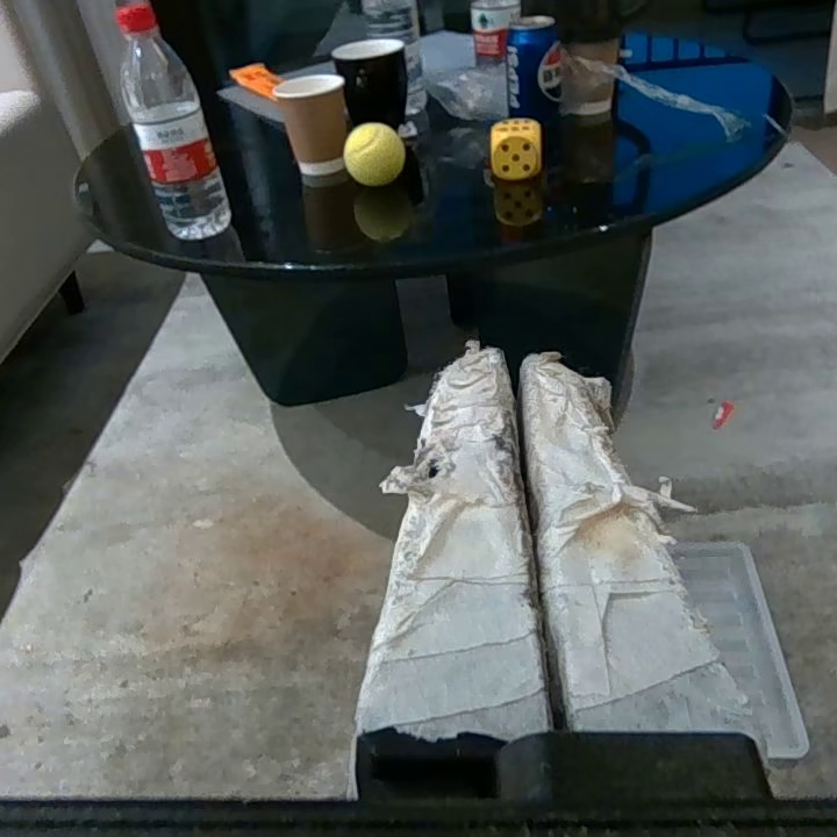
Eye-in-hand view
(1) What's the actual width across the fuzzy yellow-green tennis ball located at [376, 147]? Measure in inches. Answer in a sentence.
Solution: The fuzzy yellow-green tennis ball located at [376, 147] is roughly 2.5 inches across.
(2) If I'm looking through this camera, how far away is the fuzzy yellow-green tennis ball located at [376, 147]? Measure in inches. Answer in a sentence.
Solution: The distance between the lens and the fuzzy yellow-green tennis ball located at [376, 147] is 30.6 inches.
